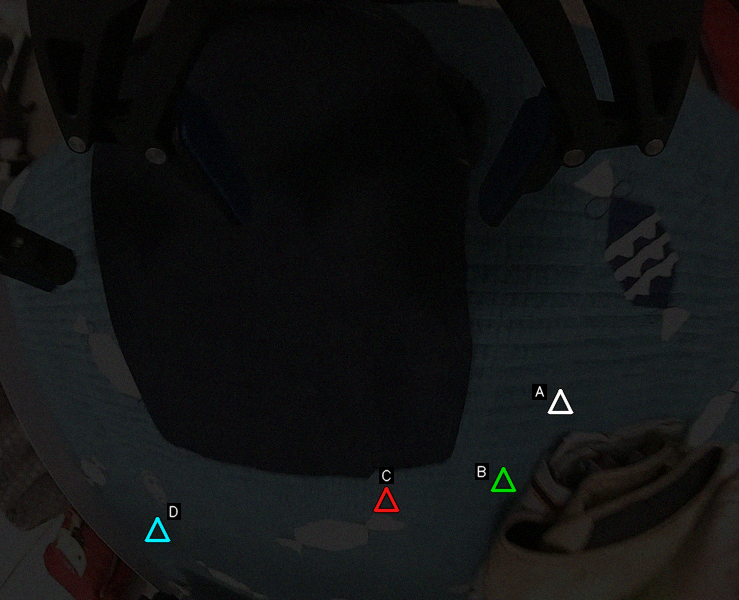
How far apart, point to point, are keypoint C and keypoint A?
~21 cm.
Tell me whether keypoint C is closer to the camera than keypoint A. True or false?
False.
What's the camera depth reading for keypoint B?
~29 cm.
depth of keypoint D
~39 cm.
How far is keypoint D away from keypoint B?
~63 cm.
